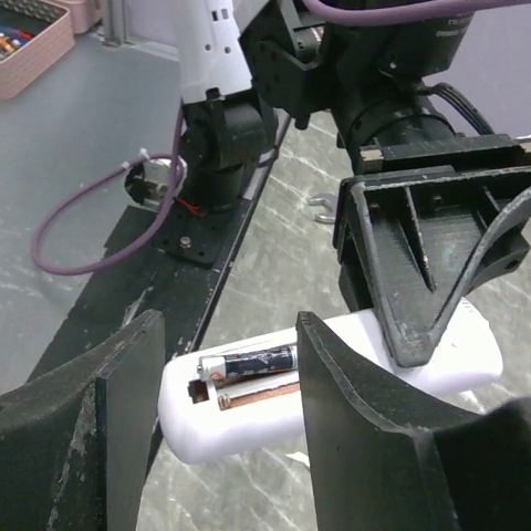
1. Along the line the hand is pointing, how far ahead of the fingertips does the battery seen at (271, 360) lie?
0.5in.
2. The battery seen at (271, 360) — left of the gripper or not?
No.
